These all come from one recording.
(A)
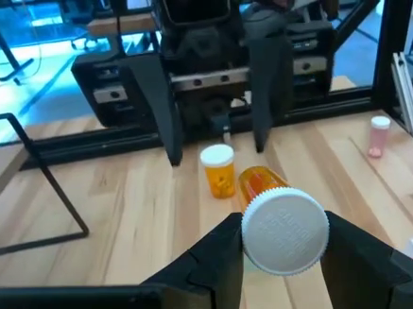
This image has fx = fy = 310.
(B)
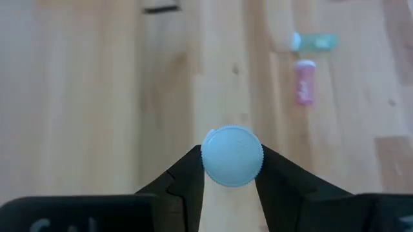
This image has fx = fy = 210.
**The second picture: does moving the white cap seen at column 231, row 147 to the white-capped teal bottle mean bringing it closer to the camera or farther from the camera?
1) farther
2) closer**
1

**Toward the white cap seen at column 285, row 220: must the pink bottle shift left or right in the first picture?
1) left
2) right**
1

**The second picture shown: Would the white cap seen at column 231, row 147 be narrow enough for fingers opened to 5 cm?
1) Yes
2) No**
1

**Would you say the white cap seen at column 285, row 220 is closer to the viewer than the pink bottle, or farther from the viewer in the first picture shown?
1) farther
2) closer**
2

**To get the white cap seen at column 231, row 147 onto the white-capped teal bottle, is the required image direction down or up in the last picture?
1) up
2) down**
1

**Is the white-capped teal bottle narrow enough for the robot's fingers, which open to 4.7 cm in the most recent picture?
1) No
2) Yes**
2

